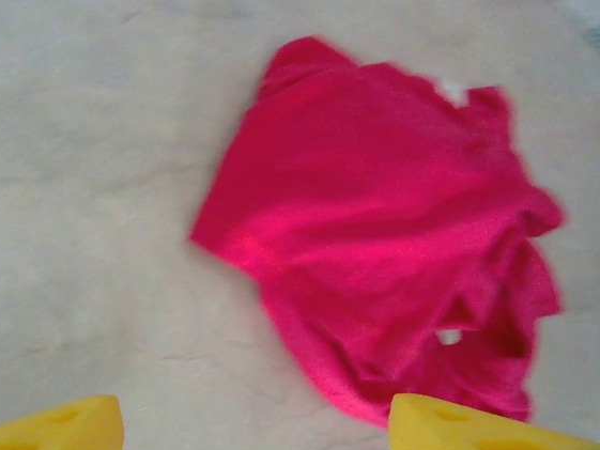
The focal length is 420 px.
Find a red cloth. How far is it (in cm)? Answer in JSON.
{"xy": [378, 205], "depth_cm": 23.2}
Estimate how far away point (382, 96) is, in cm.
25.1
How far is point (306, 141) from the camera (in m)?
0.246
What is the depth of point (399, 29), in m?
0.355
